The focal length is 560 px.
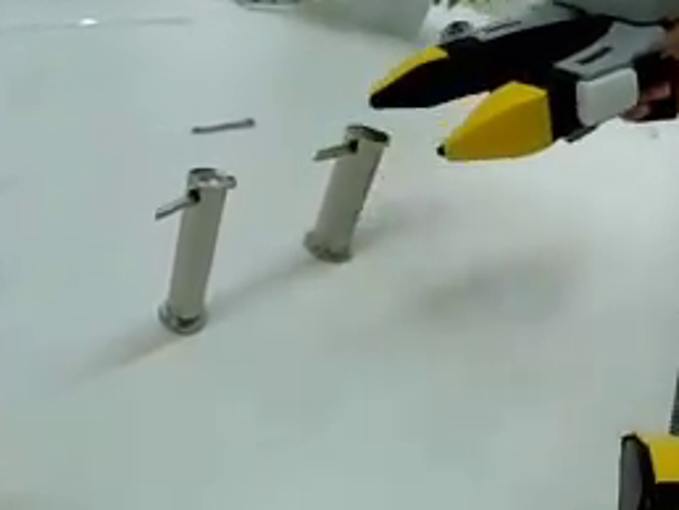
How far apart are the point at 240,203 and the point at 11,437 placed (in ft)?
0.585

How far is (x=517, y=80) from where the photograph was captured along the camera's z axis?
0.863 feet

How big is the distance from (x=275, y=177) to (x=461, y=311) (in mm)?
135

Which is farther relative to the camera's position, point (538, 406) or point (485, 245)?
point (485, 245)

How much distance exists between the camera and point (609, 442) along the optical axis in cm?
21.9

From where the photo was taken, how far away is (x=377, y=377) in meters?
0.216

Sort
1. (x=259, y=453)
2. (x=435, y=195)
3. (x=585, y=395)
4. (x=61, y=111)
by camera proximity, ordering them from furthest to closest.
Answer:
1. (x=435, y=195)
2. (x=61, y=111)
3. (x=585, y=395)
4. (x=259, y=453)

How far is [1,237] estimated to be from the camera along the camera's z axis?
20.6cm

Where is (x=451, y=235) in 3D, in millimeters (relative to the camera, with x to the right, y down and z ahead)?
(68, -11, 334)

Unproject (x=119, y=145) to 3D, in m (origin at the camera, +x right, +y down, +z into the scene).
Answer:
(-0.127, -0.062, 0.300)

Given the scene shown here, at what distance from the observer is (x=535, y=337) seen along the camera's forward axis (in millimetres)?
271

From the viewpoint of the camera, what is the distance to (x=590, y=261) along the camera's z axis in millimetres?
366

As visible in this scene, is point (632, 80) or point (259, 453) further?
point (632, 80)

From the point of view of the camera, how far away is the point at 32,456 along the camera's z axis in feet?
0.455

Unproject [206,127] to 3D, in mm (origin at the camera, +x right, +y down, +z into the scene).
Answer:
(-87, -83, 351)

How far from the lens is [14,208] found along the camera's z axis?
0.224 metres

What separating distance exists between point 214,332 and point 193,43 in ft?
1.294

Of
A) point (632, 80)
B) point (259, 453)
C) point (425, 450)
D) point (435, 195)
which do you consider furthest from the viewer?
point (435, 195)

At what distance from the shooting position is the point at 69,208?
0.238 meters

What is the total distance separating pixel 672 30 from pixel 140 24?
1.612 feet

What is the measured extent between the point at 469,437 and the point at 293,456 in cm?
7.1

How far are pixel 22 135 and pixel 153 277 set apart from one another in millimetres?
139

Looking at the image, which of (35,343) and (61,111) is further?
(61,111)
